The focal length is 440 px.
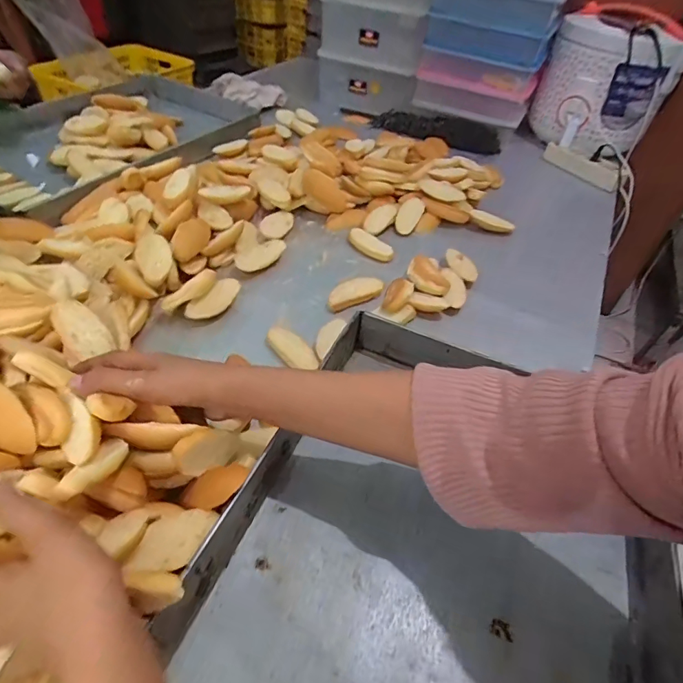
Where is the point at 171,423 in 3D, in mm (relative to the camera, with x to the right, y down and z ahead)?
(-146, 71, 376)

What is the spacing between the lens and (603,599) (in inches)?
15.96

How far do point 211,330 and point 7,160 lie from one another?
66.5cm

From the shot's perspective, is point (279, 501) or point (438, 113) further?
point (438, 113)

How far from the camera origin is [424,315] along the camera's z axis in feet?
2.166

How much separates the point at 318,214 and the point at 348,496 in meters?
0.554

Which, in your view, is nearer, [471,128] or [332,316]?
[332,316]

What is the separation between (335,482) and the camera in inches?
18.34

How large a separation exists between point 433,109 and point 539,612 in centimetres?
116.4

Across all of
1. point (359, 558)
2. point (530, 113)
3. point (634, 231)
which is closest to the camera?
point (359, 558)

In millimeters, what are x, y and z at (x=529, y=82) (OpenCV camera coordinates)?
(458, -632, 1068)

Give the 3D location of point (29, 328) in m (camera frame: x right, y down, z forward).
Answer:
(-0.332, -0.014, 0.465)

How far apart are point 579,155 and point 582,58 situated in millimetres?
213

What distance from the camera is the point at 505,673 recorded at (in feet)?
1.187

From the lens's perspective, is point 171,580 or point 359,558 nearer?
point 171,580

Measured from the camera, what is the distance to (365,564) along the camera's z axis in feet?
1.335

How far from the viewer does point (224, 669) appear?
1.119 feet

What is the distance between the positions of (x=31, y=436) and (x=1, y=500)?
11.1 cm

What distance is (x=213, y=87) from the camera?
127.0cm

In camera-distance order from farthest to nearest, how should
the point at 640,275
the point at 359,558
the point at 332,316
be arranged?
the point at 640,275 > the point at 332,316 > the point at 359,558

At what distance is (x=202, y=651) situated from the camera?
0.347 meters

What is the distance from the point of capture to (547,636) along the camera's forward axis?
38.3cm

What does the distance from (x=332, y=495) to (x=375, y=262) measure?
41.5 cm
